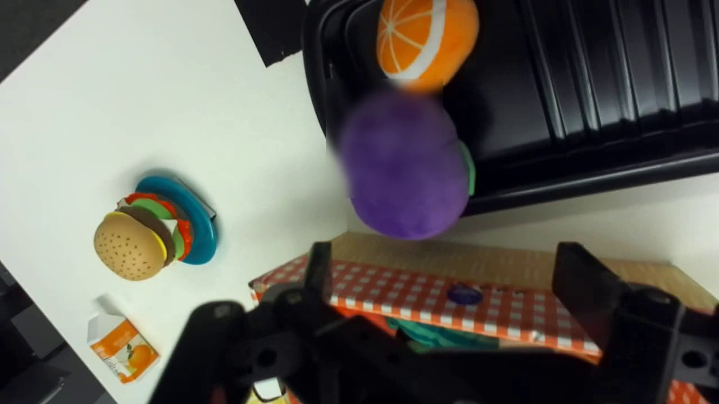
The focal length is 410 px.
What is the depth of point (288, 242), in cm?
37.1
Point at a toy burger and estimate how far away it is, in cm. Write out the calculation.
Pixel: (155, 232)
Edges: (121, 276), (195, 196)
Size in pixels = √((195 − 121)² + (276 − 196)²) = 109 px
Actual size ≈ 9.6 cm
Depth = focal length × actual size ÷ size in pixels = 410 × 9.6 ÷ 109 = 36.1 cm
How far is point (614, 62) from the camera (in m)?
0.210
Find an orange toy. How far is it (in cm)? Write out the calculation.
Pixel: (428, 27)
Edges: (377, 45), (473, 45)
Size in pixels = 473 − 377 = 96 px
Actual size ≈ 4.8 cm
Depth = focal length × actual size ÷ size in pixels = 410 × 4.8 ÷ 96 = 20.5 cm
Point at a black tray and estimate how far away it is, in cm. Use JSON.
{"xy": [580, 96], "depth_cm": 22.4}
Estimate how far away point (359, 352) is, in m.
0.087
